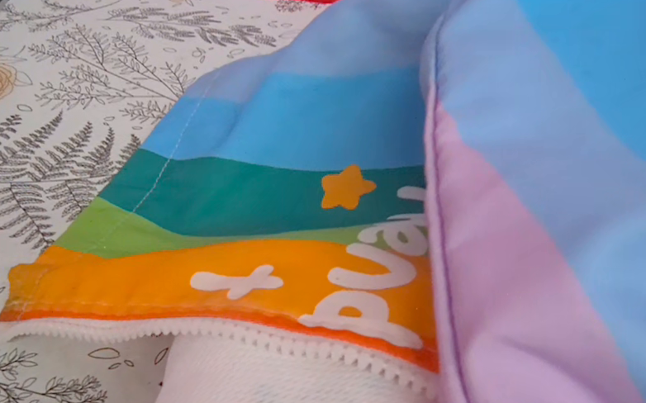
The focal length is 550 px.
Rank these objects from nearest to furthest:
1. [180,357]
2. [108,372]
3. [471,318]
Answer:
[471,318], [180,357], [108,372]

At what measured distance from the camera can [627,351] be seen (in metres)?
0.10

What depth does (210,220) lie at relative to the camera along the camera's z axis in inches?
9.25

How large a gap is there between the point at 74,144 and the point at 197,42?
0.11m

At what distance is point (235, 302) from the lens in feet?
0.50

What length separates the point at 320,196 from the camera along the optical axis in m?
0.23

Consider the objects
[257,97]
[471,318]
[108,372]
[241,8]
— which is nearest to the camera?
[471,318]

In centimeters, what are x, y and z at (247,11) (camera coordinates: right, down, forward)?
(-5.2, -11.3, 38.9)

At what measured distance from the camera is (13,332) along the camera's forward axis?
0.18 metres

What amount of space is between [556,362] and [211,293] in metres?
0.10

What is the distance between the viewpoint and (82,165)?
27.0 cm

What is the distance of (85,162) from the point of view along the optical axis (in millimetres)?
272

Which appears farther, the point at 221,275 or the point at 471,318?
the point at 221,275

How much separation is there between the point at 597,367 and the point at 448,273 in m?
0.03

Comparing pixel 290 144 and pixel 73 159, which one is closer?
pixel 290 144

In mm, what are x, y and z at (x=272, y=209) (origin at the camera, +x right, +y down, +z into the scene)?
(-22, 5, 232)

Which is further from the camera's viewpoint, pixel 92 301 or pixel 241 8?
pixel 241 8

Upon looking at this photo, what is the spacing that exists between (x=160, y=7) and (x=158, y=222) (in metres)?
0.20

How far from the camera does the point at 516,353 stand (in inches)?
4.25

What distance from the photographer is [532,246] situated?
0.394 feet

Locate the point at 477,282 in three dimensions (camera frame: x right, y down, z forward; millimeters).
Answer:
(32, 17, 119)

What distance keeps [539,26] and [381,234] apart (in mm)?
68

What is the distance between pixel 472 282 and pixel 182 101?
0.686 feet
